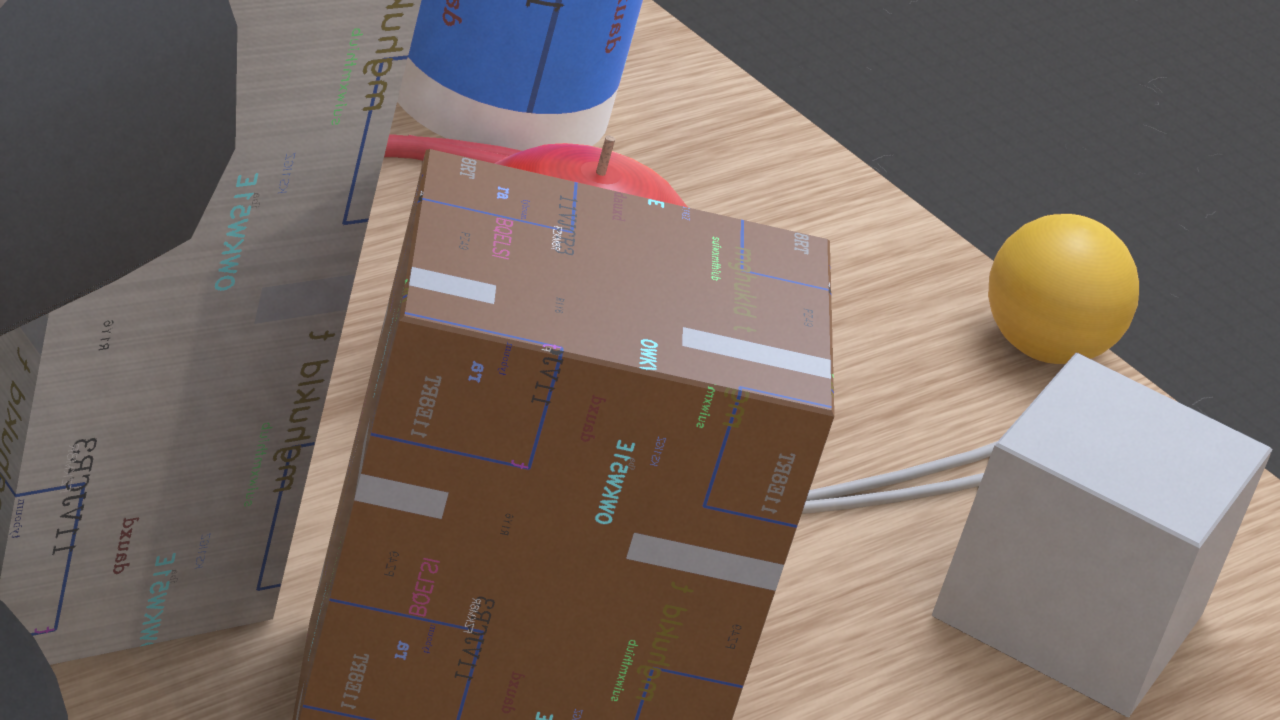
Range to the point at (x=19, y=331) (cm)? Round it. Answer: 73cm.
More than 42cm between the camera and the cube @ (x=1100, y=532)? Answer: Yes.
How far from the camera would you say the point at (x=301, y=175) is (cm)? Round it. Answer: 74cm.
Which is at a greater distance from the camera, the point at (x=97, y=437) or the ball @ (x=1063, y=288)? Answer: The ball @ (x=1063, y=288).
